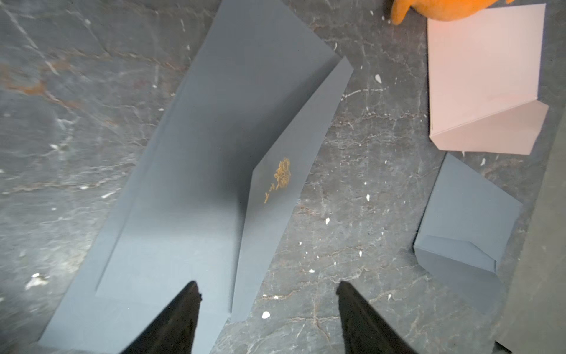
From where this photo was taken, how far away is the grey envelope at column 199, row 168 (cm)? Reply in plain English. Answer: The camera sees the grey envelope at column 199, row 168 at a depth of 14 centimetres.
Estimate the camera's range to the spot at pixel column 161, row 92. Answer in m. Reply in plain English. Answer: From the viewpoint of this photo, the spot at pixel column 161, row 92 is 0.13 metres away.
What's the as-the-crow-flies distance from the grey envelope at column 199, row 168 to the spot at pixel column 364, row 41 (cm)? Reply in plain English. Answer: The grey envelope at column 199, row 168 and the spot at pixel column 364, row 41 sit about 17 centimetres from each other.
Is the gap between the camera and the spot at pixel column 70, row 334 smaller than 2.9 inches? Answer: no
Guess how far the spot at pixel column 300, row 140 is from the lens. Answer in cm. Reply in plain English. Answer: From the lens, the spot at pixel column 300, row 140 is about 16 centimetres away.
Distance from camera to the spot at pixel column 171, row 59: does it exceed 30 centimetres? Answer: no
